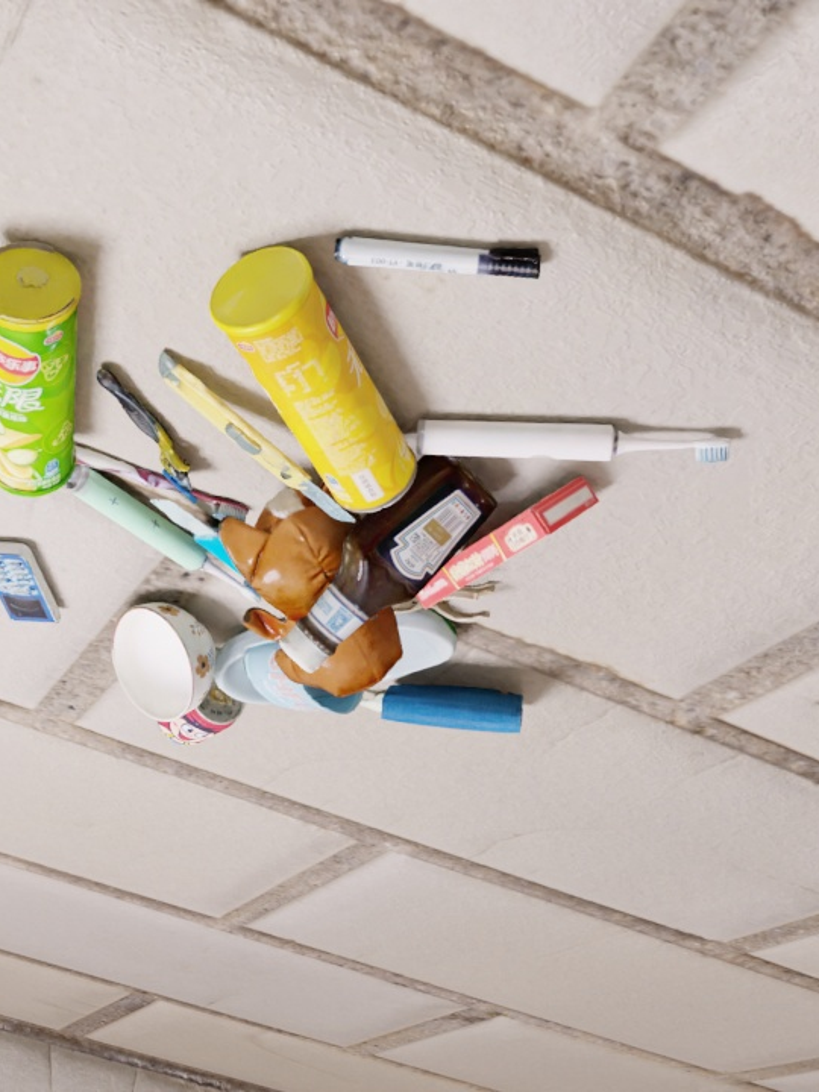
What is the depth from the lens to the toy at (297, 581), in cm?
114.1
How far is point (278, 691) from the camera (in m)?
1.387
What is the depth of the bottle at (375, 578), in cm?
106.4
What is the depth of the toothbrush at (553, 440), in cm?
100.7
